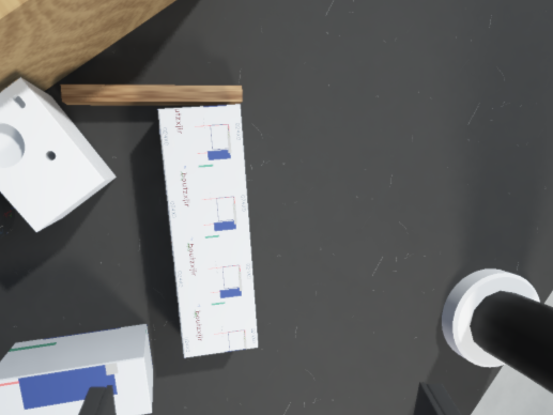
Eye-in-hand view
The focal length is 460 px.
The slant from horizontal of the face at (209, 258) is 0 deg.
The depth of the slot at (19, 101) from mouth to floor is 0.6 cm.
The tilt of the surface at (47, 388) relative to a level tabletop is 0 deg.
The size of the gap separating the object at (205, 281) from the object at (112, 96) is 0.5 cm.
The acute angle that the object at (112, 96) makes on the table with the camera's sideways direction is 0 deg.
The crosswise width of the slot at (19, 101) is 0.4 cm.
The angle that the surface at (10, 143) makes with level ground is 0 deg.
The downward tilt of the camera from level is 75 deg.
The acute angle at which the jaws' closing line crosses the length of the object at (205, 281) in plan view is 86 deg.
